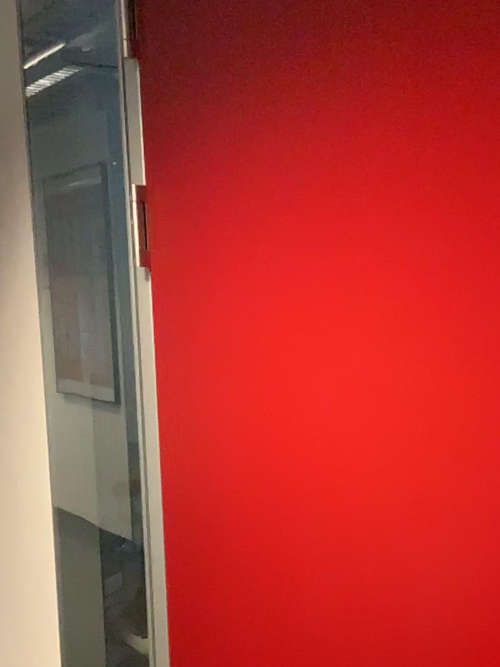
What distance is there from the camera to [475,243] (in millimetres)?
951

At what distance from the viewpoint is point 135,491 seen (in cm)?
206

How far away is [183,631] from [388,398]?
67 cm

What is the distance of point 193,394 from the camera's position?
149 centimetres

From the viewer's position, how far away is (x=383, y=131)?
1067mm

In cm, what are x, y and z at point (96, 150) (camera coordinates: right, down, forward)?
(-30, -35, 205)

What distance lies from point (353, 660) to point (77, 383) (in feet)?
3.49

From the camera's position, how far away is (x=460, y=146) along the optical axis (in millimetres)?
963

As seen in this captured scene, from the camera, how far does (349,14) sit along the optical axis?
43.4 inches

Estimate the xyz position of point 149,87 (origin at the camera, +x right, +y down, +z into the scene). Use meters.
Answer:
(-0.14, -0.35, 1.52)

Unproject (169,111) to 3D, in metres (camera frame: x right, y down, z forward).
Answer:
(-0.11, -0.31, 1.49)

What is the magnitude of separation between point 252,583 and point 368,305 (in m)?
0.46

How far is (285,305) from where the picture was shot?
124 cm

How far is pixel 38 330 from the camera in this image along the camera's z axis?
2.06 m

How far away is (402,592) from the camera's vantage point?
1.07 metres

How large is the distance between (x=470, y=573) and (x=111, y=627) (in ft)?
4.11
